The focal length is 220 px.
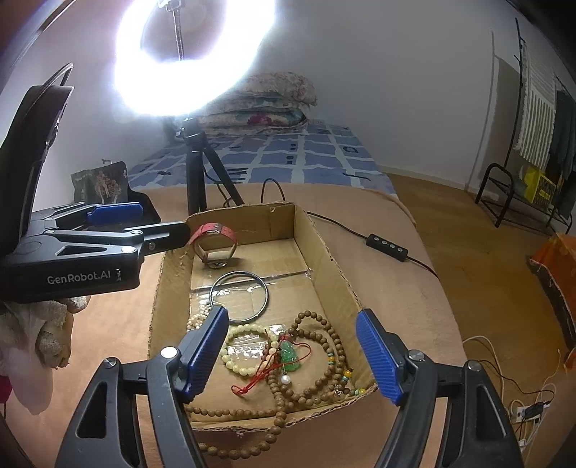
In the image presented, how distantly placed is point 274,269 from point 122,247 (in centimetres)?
21.3

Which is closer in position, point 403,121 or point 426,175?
point 403,121

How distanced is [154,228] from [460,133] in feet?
6.420

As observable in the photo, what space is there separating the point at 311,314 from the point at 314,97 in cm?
98.1

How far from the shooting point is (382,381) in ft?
0.243

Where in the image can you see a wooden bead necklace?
(324, 360)

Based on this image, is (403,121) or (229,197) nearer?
(229,197)

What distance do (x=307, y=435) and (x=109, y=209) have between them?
26.5 centimetres

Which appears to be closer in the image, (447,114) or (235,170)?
(235,170)

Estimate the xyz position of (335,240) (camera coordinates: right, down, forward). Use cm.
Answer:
(7.2, -1.5, 34.5)

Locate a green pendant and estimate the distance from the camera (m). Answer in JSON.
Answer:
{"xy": [289, 356], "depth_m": 0.188}

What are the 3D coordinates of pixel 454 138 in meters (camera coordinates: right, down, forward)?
(1.268, -0.858, 1.194)

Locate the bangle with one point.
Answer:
[266,300]

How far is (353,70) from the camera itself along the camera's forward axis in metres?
1.028

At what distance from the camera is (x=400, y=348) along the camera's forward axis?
0.077 metres

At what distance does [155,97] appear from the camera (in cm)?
21.4

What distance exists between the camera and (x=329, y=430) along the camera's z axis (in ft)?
0.476

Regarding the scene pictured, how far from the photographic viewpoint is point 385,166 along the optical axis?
57.82 inches

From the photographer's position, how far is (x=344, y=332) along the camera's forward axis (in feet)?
0.645

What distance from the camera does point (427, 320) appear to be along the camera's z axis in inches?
9.07
